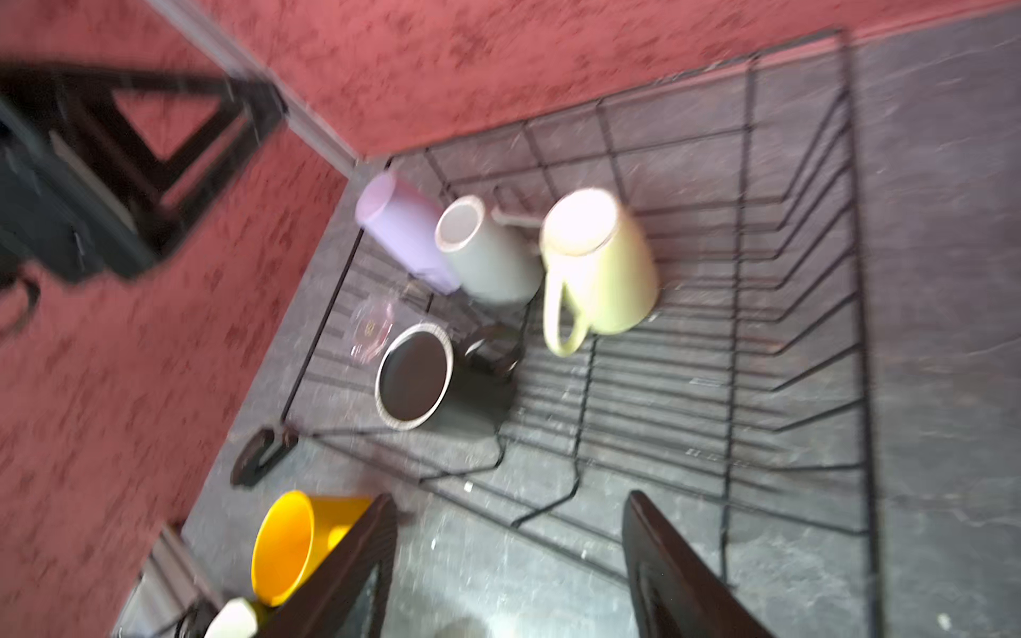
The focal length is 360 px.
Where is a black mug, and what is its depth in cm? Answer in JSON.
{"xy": [444, 391], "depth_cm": 26.7}
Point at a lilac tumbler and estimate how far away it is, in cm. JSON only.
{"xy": [395, 213], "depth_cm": 35.7}
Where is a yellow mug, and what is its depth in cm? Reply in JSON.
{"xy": [597, 255], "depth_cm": 24.5}
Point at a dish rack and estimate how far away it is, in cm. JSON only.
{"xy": [714, 410], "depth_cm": 28.6}
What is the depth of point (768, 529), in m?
0.245
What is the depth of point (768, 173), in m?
0.337
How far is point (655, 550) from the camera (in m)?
0.075
